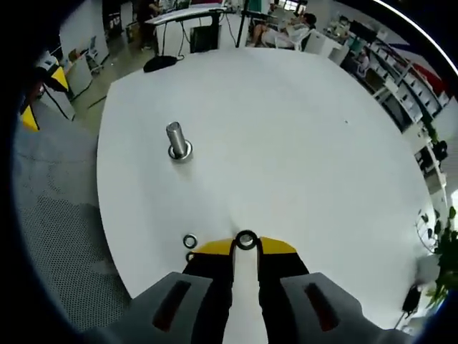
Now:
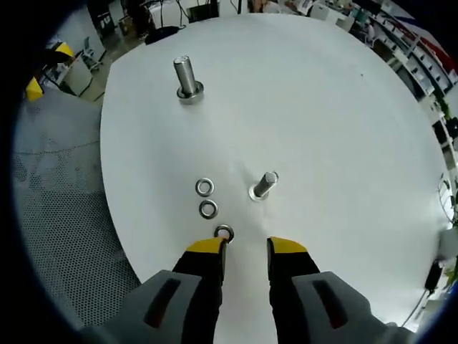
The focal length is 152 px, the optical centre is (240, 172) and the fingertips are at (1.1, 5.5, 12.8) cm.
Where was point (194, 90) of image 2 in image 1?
[184, 151]
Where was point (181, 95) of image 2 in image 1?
[172, 154]
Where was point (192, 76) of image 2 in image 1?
[183, 140]
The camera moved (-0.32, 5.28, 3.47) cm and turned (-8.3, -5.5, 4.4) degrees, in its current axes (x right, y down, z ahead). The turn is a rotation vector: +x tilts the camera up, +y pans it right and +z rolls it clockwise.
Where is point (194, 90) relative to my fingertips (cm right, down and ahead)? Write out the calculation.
Same point in image 1: (184, 151)
Lens distortion: too large to triangulate
Estimated depth: about 17.1 cm
Right of the camera: about -6.1 cm
Down from the camera: about -10.6 cm
Offset = (right, down, depth) - fingertips = (-6.1, -10.6, 17.1) - (1.1, 5.5, 12.8) = (-7.2, -16.1, 4.3) cm
Between the fingers? no
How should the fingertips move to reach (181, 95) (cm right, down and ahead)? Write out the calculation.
Same point in image 1: (172, 154)
Lens distortion: too large to triangulate
Estimated depth: about 17.3 cm
Right of the camera: about -7.9 cm
Down from the camera: about -10.2 cm
Offset = (right, down, depth) - fingertips = (-7.9, -10.2, 17.3) - (1.1, 5.5, 12.8) = (-9.0, -15.7, 4.5) cm
Between the fingers? no
